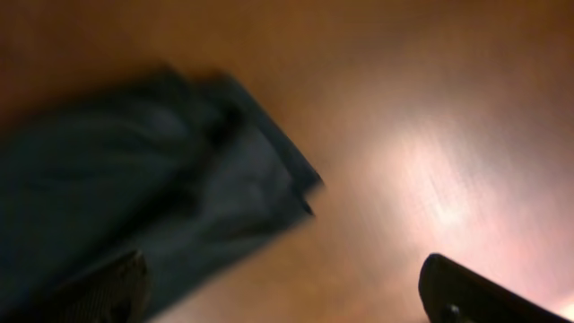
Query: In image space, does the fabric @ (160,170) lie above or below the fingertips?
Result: Above
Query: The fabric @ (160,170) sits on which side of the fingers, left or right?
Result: Left
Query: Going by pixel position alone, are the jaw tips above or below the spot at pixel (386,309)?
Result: Above
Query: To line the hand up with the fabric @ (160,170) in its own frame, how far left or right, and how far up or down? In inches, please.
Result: Left 4.5 inches and down 1.9 inches
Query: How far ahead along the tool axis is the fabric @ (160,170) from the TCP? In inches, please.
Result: 6.5 inches
